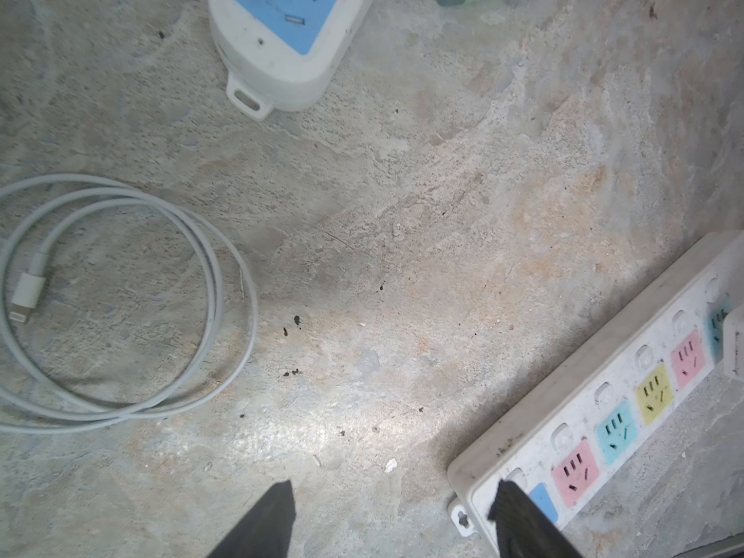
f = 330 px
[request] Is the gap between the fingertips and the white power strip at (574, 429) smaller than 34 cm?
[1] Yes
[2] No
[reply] 1
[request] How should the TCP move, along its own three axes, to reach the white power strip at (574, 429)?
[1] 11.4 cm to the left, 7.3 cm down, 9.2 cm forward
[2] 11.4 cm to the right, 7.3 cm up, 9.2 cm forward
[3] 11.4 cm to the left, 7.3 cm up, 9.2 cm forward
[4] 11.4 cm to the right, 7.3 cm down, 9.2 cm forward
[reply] 4
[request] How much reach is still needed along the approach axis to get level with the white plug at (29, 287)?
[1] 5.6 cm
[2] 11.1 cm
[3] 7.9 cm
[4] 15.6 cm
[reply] 1
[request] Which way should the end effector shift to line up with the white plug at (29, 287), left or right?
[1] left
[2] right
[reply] 1
